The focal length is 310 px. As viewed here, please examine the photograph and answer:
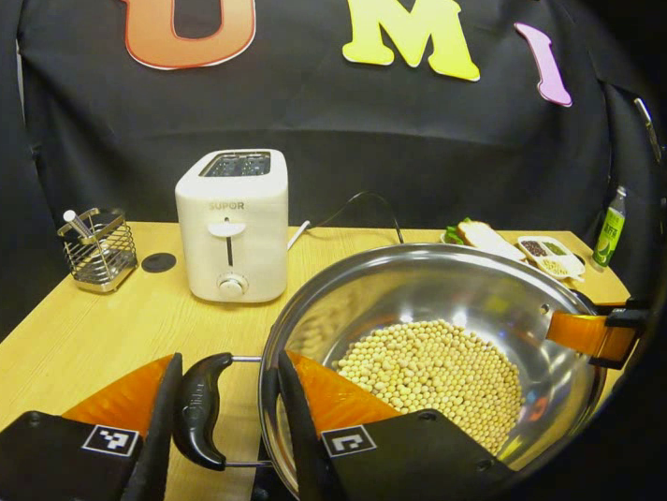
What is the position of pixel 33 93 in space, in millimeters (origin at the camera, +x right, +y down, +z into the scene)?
(-598, -388, 297)

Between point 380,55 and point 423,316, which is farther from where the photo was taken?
point 380,55

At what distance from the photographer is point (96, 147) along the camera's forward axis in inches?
17.16

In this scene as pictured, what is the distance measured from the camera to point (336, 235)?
52.6 cm

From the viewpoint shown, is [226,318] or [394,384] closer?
[394,384]

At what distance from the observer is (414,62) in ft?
1.727

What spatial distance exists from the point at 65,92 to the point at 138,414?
0.684 m

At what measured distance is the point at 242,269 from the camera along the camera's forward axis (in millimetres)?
303

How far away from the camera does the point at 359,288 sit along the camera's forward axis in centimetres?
24.6

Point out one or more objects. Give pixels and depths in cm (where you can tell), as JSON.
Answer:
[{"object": "white toaster", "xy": [232, 227], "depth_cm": 27.3}, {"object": "steel pot", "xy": [438, 287], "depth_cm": 27.7}, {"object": "wire basket", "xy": [98, 250]}]

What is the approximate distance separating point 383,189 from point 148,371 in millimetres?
631

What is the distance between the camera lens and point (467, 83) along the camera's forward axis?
57.6cm

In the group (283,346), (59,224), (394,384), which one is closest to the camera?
(283,346)

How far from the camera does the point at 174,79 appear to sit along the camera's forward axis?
0.420 metres

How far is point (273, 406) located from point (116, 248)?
0.324 meters

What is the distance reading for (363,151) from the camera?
0.607 m

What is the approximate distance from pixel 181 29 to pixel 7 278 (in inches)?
27.59

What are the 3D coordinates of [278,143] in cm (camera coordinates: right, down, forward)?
(-10.0, -24.0, 55.2)
